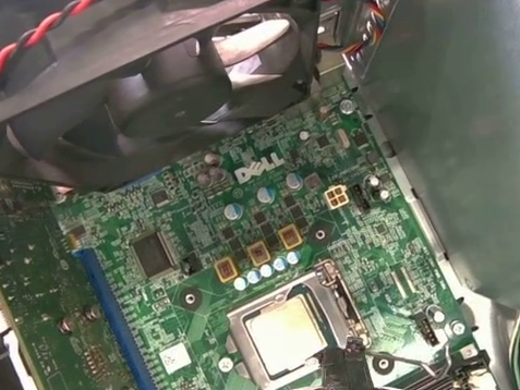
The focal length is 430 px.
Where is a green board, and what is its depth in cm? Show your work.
Pixel: (376, 245)
Edges: (132, 330), (411, 212)
Apparent size = sqrt((411 - 132)^2 + (330 - 212)^2) = 303 px
Physical size: about 15.9 cm
Depth = focal length * physical size / apparent size = 430 * 15.9 / 303 = 22.6 cm
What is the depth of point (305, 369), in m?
0.219
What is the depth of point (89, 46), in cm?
8.8
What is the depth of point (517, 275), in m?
0.165
